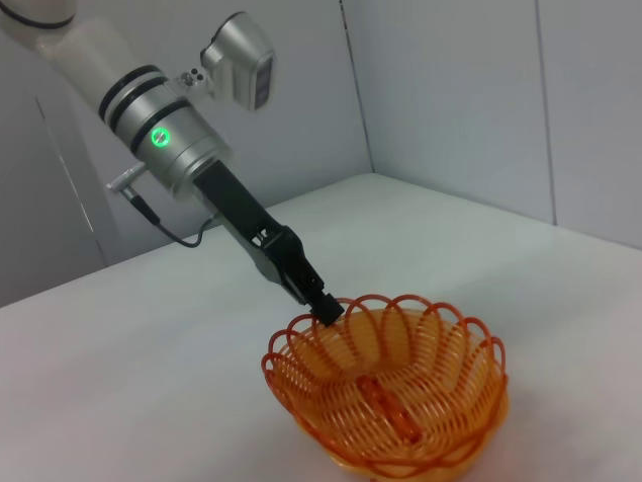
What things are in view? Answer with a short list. Robot arm with gripper, orange basket, red object, white table, pale wall panels
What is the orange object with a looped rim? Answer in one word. Basket
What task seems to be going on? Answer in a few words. Robot arm handling a basket
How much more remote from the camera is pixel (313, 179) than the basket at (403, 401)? Around 56.5 centimetres deeper.
